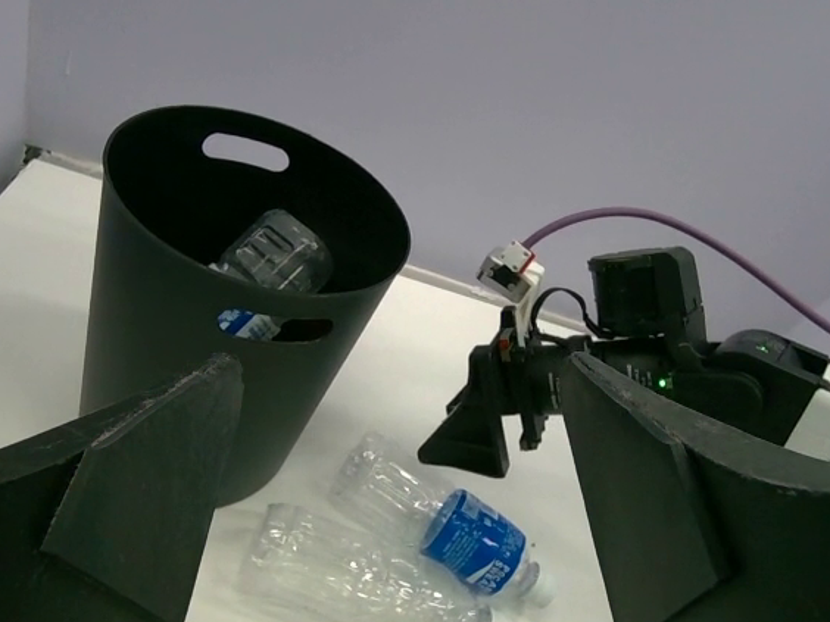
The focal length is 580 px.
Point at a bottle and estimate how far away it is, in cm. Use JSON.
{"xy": [401, 500], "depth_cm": 53.3}
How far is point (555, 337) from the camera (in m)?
0.459
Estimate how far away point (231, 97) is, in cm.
66.5
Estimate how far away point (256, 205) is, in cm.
46.3
